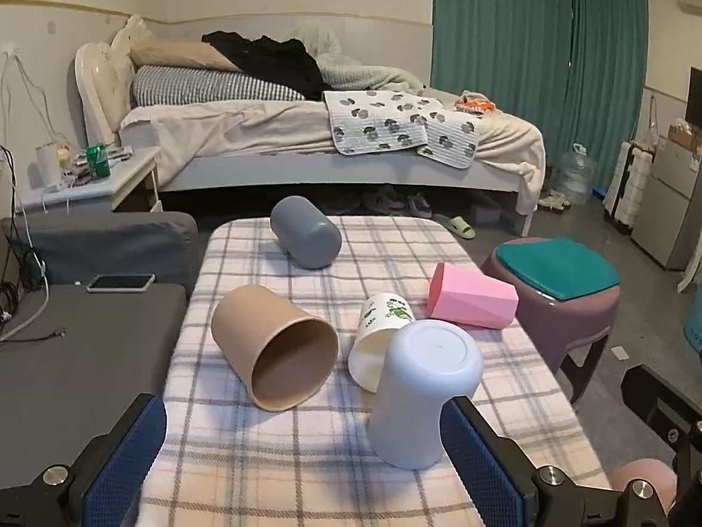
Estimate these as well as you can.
Q1. The phone stays where it is. Does the grey cup at pixel (307, 235) need to be moved left or right to reach it?
A1. Left

Q2. From the camera's point of view, does the phone need to move closer or farther to get to the grey cup at pixel (307, 235)?
A2. Closer

Q3. From the camera's view, to reach the phone, which way must the white printed cup at pixel (383, 313) travel horizontally?
A3. Left

Q4. Looking at this image, is the brown paper cup at pixel (284, 351) placed to the right or the left of the phone?
A4. Right

Q5. Is the grey cup at pixel (307, 235) wider than a width of 10 centimeters? Yes or no?
A5. No

Q6. In this photo, would you say the brown paper cup at pixel (284, 351) is down or up from the grey cup at pixel (307, 235)?
A6. Down

Q7. Is the phone at a smaller or larger distance from the camera than the brown paper cup at pixel (284, 351)? Say closer or farther.
A7. Farther

